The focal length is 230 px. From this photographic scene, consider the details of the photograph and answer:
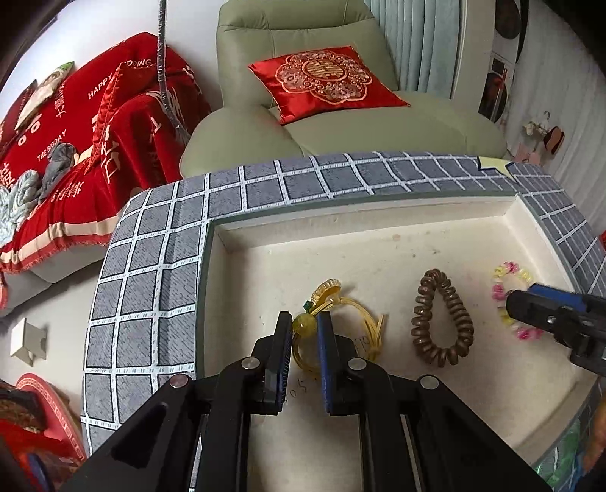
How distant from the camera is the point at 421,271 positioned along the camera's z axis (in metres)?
0.151

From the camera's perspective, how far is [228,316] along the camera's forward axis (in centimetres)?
13.7

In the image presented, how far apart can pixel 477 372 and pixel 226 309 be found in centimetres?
16.7

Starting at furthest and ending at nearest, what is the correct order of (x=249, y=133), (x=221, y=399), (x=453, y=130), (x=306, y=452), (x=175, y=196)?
(x=453, y=130) → (x=249, y=133) → (x=175, y=196) → (x=306, y=452) → (x=221, y=399)

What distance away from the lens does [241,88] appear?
0.682 meters

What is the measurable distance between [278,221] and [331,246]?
0.041 meters

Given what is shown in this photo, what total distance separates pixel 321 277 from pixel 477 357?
0.120 m

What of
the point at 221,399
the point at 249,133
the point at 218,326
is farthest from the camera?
the point at 249,133

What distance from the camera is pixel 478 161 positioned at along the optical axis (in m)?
0.252

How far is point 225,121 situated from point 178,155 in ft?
0.534

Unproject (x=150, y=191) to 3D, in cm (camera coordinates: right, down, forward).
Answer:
(-18.7, -8.1, 22.8)

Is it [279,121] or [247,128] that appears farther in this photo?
[279,121]

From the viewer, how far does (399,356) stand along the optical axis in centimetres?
11.9

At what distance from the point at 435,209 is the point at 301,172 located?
0.445 ft

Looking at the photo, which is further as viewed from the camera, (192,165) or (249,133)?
(249,133)

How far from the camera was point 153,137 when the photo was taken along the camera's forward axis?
459 millimetres

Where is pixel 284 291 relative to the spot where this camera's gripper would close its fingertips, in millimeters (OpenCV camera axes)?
(-13, -14, 17)

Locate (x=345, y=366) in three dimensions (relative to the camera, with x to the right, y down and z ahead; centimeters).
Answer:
(1.4, 3.9, 7.7)

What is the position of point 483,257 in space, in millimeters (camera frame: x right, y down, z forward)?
(149, -1, 155)

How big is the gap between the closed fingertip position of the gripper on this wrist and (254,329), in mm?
32

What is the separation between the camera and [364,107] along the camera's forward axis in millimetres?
558

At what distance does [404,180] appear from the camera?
0.221 meters

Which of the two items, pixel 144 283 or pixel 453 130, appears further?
pixel 453 130

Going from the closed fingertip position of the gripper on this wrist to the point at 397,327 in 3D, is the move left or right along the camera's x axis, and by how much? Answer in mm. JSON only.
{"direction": "right", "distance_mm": 56}

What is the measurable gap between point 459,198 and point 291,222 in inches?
5.58

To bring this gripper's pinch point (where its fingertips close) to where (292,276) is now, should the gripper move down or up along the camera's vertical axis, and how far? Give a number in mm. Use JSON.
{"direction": "up", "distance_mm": 23}

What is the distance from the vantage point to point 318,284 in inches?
5.88
